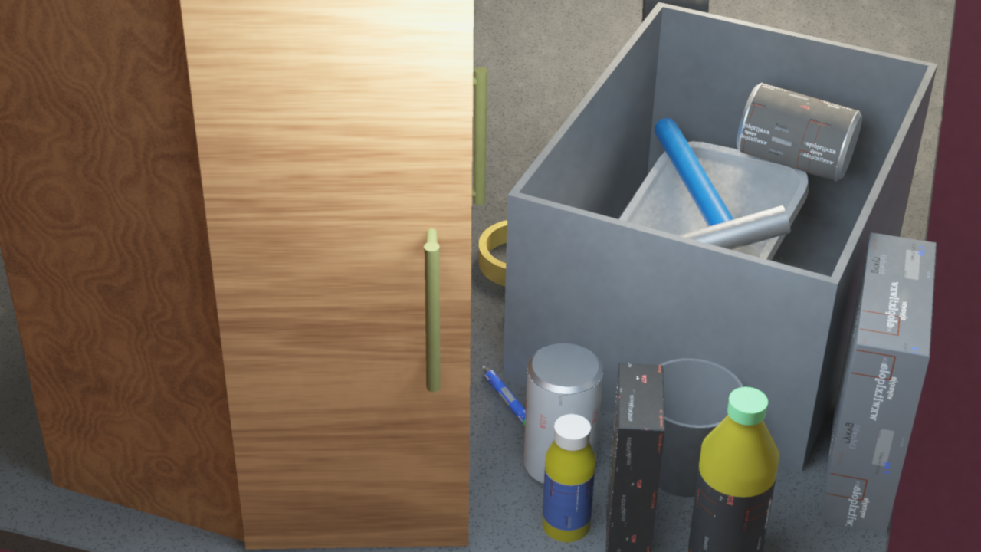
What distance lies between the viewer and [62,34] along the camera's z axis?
1.094 metres

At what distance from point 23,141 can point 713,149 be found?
0.765 meters

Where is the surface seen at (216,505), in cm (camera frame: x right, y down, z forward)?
(-23.5, 19.7, 134.7)

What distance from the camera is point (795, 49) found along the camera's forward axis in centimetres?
164.2

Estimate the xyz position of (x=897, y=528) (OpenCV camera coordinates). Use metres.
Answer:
(0.640, 0.397, 2.468)

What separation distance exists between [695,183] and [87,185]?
2.042ft

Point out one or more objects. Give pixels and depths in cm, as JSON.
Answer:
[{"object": "pen", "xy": [505, 394], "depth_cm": 150.3}]

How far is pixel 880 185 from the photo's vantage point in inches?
55.85

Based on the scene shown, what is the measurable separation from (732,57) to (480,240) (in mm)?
333

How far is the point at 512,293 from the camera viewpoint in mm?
1464

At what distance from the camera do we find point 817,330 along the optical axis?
1.339 m

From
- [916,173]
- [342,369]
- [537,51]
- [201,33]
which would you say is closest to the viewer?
[201,33]

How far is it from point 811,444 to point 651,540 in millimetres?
224

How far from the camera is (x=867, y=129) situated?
5.446 feet

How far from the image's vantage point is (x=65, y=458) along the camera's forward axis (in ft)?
4.534

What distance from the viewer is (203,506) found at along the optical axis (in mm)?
1354

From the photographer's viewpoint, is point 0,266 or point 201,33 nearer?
point 201,33

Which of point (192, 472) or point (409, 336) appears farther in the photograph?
point (192, 472)
